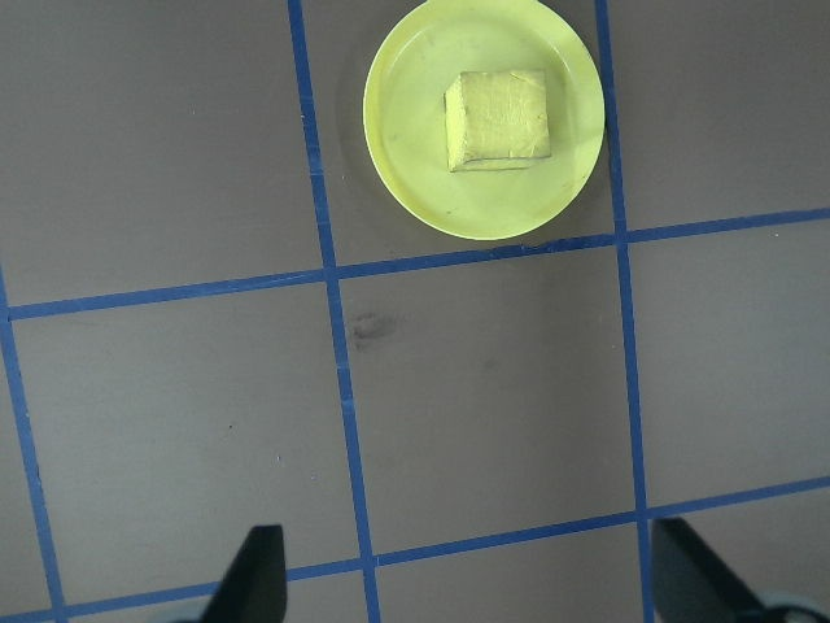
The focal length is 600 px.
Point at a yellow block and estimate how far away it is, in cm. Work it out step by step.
Position in the image: (496, 121)
Edge pixels: (445, 122), (546, 118)
Size in pixels = sqrt((546 - 445)^2 + (122 - 118)^2) = 101 px
True size: about 7.4 cm
Distance = focal length * true size / size in pixels = 600 * 7.4 / 101 = 44.0 cm
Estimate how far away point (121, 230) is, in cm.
44.5
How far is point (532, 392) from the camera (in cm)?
49.5
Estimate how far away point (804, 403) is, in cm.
52.5
